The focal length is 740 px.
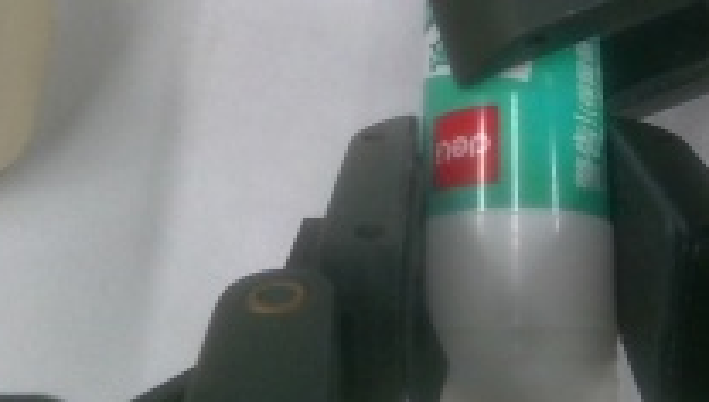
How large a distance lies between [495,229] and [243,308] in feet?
0.096

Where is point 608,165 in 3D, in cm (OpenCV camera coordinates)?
(3.0, -0.4, 8.5)

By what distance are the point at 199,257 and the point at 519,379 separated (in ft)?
0.289

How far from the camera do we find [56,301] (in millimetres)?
152

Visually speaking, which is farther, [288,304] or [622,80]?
[622,80]

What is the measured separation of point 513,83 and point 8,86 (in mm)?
90

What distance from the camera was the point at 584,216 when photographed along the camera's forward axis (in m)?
0.082

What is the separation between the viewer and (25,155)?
0.508 feet

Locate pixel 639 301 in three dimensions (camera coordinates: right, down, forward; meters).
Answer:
(0.031, 0.011, 0.079)

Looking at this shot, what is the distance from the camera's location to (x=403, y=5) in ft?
0.540

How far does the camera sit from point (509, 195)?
8.2 cm

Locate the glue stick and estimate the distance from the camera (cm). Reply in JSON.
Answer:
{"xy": [516, 236], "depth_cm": 8.1}

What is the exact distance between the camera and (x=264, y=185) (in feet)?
0.517

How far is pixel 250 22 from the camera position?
16.1 centimetres

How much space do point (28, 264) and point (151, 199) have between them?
2.5cm

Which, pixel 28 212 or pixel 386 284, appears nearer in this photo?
pixel 386 284

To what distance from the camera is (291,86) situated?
160 millimetres

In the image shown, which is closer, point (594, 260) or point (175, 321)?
point (594, 260)
